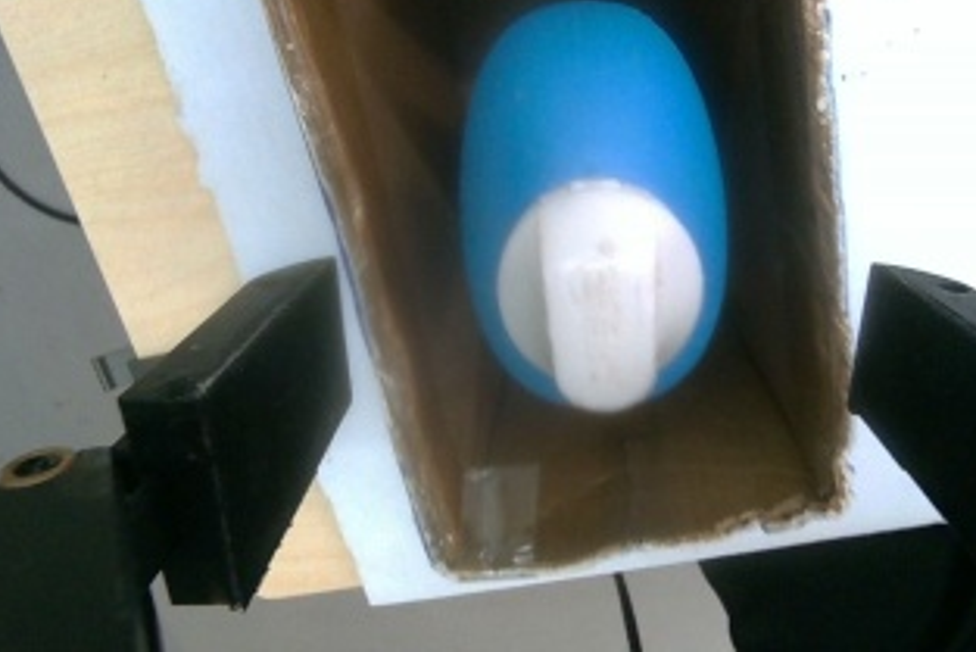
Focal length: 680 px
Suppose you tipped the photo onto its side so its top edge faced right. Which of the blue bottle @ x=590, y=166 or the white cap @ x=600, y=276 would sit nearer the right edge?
the blue bottle
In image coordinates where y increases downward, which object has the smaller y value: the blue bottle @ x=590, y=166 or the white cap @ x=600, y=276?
the blue bottle
